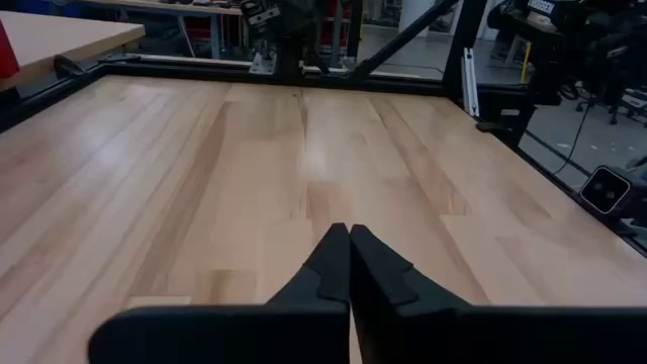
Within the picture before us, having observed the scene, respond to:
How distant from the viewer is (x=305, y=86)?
70.2 centimetres

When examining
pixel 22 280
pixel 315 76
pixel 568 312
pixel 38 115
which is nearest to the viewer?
pixel 568 312

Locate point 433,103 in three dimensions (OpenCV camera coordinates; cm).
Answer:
(22.6, -17.2, 69.0)

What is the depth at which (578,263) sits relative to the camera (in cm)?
31.0

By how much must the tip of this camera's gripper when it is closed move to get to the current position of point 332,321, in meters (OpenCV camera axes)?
(-0.009, -0.005, -0.075)

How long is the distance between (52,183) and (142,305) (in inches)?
7.94

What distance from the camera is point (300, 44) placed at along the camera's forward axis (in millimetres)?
664

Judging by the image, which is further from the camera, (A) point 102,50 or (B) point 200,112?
(A) point 102,50

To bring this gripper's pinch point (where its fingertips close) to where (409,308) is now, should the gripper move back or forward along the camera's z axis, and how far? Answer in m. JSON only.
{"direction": "back", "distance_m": 0.052}

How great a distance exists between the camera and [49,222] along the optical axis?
0.28 meters

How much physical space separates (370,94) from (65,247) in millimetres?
588

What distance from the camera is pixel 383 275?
0.07 meters

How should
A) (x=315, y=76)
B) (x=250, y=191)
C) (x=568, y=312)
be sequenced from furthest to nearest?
(x=315, y=76)
(x=250, y=191)
(x=568, y=312)

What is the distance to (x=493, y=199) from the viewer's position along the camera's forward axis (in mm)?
392

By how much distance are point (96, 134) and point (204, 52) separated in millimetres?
3004

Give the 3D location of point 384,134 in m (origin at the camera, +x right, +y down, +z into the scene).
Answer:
(0.093, -0.080, 0.522)

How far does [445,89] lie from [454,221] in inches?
19.54

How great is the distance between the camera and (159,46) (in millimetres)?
3166

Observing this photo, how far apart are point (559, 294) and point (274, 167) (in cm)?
31.4

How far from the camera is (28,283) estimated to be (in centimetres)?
23.1

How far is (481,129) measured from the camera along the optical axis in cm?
58.6

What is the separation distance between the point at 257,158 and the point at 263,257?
17.3 centimetres

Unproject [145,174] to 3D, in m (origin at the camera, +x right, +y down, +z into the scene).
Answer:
(-0.201, -0.012, 0.361)

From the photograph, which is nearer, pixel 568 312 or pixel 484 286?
pixel 568 312

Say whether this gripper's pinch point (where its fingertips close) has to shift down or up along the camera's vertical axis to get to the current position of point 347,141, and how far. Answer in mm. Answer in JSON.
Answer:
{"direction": "up", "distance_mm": 85}

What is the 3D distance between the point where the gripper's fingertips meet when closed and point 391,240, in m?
0.21
